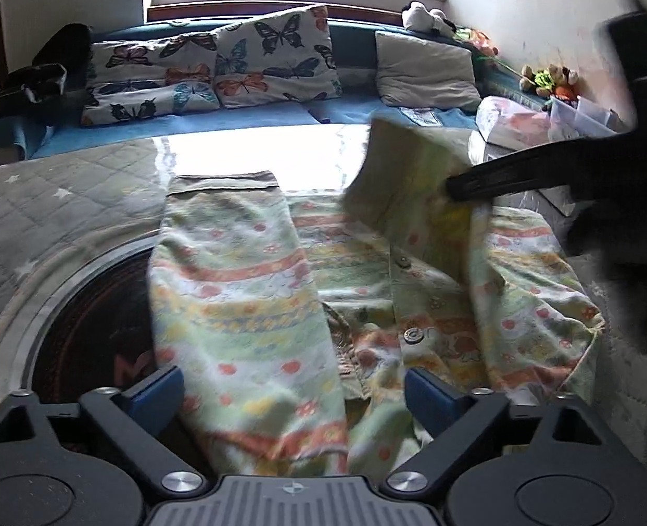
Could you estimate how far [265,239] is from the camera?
0.290 m

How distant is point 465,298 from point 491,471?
21.2 cm

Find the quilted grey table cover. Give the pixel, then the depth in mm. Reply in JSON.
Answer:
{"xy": [33, 203], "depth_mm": 307}

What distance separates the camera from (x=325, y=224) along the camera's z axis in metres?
0.314

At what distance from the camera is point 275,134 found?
1.524ft

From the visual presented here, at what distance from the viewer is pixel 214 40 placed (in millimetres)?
1468

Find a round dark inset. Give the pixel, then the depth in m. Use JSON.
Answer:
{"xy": [95, 317], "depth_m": 0.218}

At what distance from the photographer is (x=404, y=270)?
0.275 metres

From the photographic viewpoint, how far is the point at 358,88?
6.062 feet

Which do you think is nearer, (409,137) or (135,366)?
(135,366)

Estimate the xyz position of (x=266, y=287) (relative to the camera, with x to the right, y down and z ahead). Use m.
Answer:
(-0.037, 0.016, 0.252)

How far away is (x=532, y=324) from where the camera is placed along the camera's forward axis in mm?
228

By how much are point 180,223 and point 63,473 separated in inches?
10.18

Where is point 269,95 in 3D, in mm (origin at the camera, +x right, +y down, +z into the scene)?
(-227, -737, 1577)

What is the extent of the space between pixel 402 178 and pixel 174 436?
0.220 m

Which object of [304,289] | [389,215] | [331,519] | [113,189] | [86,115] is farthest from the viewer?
[86,115]

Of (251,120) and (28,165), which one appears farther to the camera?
(251,120)

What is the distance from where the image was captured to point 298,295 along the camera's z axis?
24.3cm

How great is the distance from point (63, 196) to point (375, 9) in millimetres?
2689
